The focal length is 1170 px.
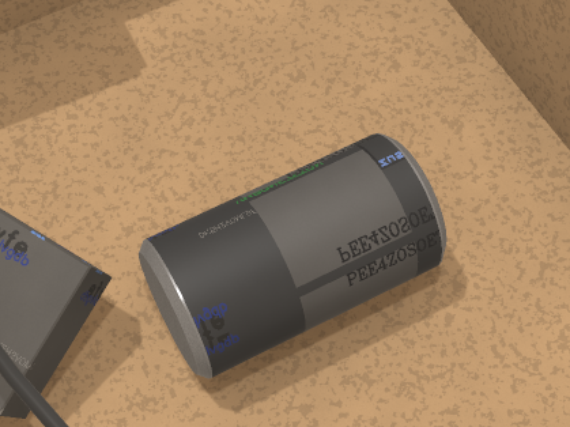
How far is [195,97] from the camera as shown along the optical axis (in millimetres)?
607

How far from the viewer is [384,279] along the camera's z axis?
0.503 meters

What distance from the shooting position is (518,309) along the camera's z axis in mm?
535

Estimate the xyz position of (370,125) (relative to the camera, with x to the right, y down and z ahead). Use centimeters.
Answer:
(4.3, -4.4, 59.3)

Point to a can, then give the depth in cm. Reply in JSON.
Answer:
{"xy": [294, 253], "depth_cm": 48.3}

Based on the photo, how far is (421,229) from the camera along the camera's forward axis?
498 millimetres

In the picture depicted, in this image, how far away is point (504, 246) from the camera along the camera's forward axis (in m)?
0.553

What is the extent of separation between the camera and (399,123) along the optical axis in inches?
23.36

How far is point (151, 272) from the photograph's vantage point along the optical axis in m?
0.491

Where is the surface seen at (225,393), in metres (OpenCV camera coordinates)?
(-0.027, 0.080, 0.518)

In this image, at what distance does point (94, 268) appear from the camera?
491 millimetres
